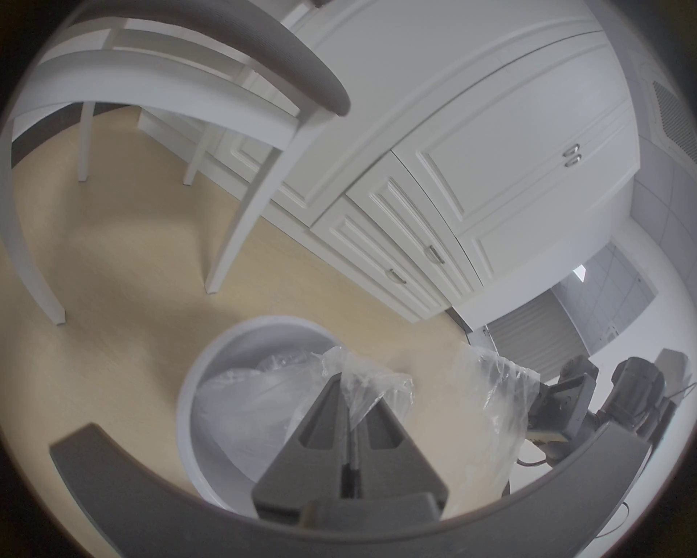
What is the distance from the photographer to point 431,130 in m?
0.400

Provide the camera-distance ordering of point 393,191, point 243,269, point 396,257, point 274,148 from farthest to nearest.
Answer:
point 396,257 > point 393,191 > point 243,269 > point 274,148

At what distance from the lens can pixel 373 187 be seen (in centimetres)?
52.0

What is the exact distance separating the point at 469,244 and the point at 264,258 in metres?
0.746

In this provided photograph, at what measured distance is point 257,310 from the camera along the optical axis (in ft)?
1.434

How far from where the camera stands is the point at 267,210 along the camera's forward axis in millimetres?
599

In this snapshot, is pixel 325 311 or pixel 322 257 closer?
pixel 325 311

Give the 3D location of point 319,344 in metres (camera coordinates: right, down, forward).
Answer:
(-0.039, 0.087, 0.242)

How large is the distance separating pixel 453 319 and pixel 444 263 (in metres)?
1.620

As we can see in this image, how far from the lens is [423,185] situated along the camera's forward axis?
513 millimetres

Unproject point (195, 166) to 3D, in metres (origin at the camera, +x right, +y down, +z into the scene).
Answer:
(-0.436, -0.326, 0.395)

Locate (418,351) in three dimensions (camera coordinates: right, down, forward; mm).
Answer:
(376, 385, 941)

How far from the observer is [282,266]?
577mm

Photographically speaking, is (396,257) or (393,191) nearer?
(393,191)

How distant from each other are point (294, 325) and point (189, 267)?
338 millimetres

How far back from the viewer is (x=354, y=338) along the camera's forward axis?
0.642 meters

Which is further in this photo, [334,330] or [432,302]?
[432,302]

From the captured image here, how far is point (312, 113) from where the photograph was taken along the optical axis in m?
0.155

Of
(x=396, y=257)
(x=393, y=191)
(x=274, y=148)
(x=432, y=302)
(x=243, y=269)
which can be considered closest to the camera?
(x=274, y=148)

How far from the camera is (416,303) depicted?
0.917 meters

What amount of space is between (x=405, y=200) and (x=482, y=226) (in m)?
0.332

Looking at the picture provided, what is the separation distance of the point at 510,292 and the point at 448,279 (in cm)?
162.2

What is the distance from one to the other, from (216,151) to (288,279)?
1.551 feet
